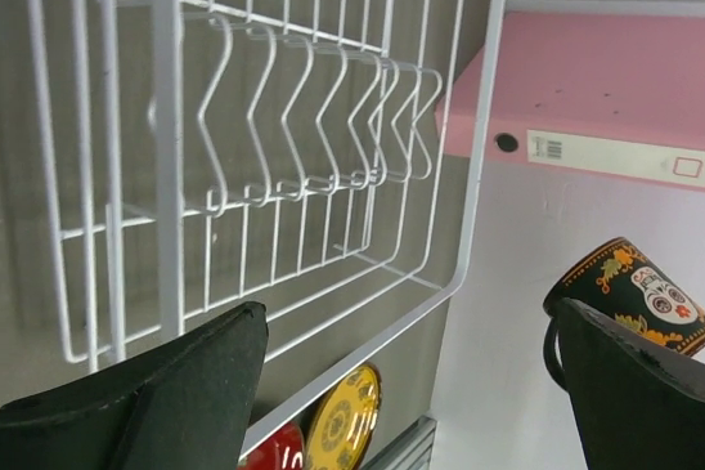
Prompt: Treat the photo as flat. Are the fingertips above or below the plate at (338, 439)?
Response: Above.

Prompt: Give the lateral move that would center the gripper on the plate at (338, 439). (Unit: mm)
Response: 76 mm left.

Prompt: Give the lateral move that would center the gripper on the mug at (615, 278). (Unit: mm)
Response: 168 mm right.

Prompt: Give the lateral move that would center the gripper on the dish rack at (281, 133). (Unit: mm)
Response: 93 mm left.

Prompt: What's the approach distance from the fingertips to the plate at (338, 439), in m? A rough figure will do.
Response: Roughly 0.11 m.

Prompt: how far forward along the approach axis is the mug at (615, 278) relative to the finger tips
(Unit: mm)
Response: Roughly 165 mm.

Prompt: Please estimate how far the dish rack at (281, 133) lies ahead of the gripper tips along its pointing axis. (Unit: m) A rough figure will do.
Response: Roughly 0.21 m.

